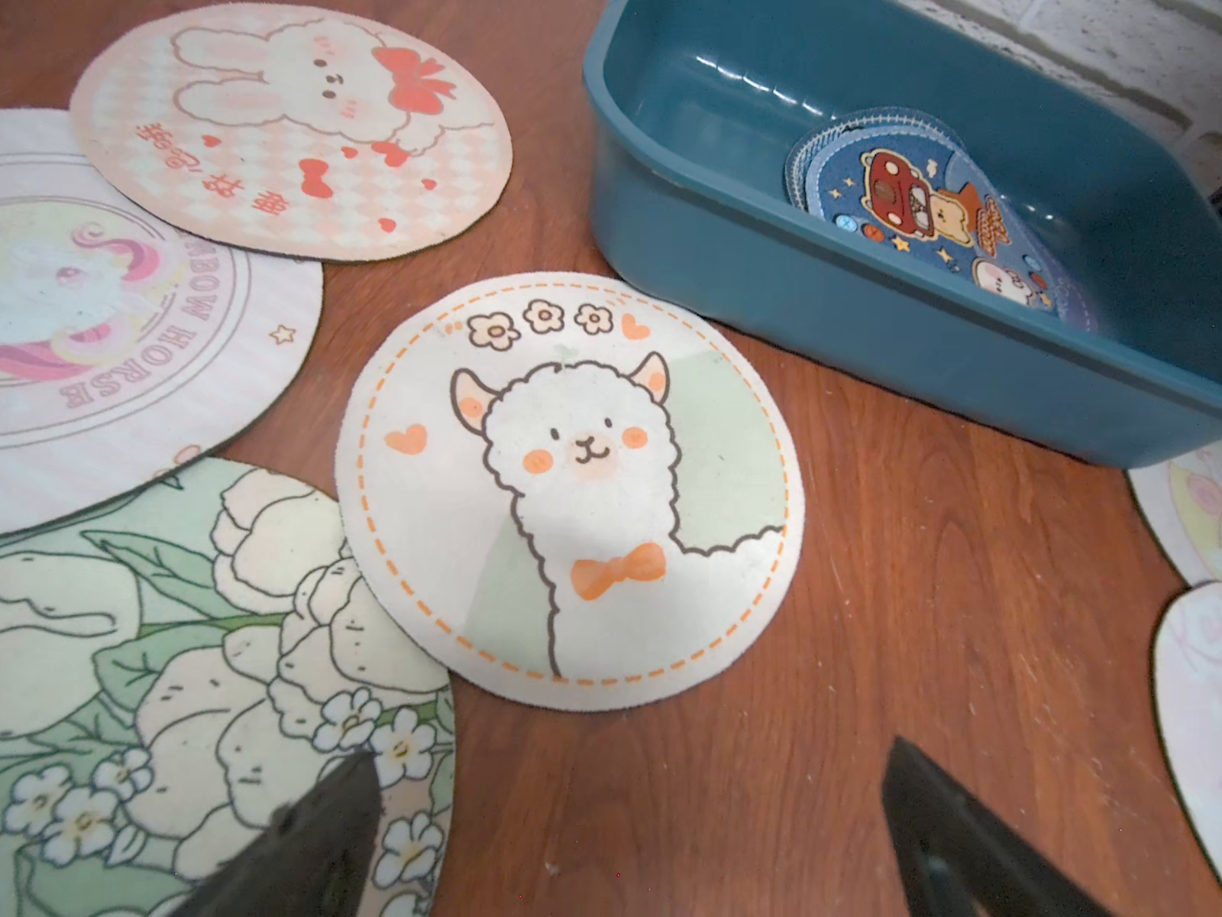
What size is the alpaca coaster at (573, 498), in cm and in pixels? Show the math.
Physical span ≈ 17.1 cm
Opposite edges: (353, 395), (785, 590)
Apparent span = √((785 - 353)² + (590 - 395)²) = 474 px
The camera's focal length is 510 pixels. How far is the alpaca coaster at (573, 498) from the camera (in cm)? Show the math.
Depth = focal length × physical span / apparent span = 510 × 17.1 / 474 = 18.4 cm
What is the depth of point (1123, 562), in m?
0.250
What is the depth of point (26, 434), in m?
0.151
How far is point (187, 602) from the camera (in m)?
0.145
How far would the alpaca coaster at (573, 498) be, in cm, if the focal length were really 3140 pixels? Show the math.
Depth = focal length × physical span / apparent span = 3140 × 17.1 / 474 = 113.3 cm
